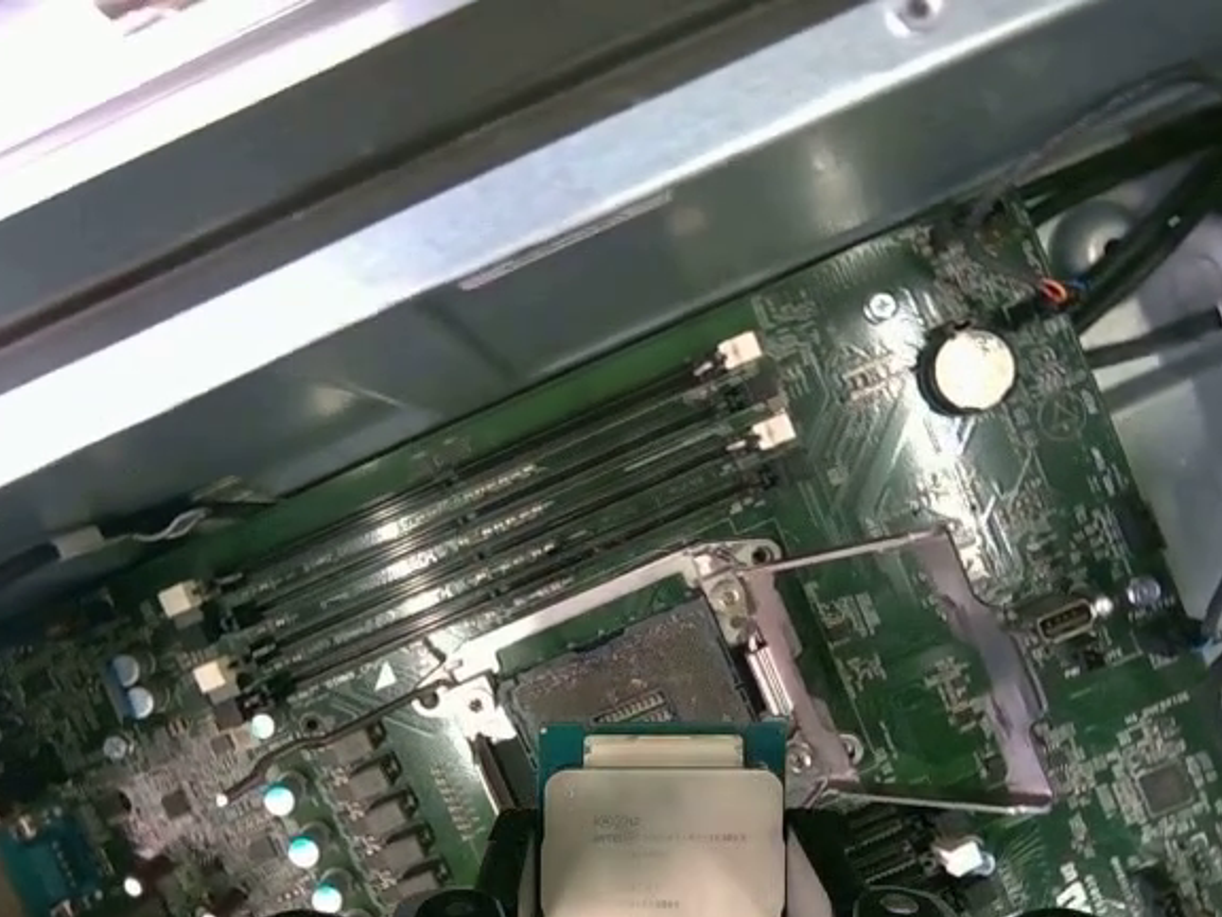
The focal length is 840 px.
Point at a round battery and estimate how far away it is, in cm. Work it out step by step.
Position in the image: (968, 364)
Edge pixels: (923, 371), (1015, 371)
Apparent span = 1015 - 923 = 92 px
Physical span ~ 2.3 cm
Depth = focal length * physical span / apparent span = 840 * 2.3 / 92 = 21.0 cm
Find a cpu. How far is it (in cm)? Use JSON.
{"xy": [662, 862], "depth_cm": 14.9}
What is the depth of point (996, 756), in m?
0.221
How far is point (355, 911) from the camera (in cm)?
22.4
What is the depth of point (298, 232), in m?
0.066
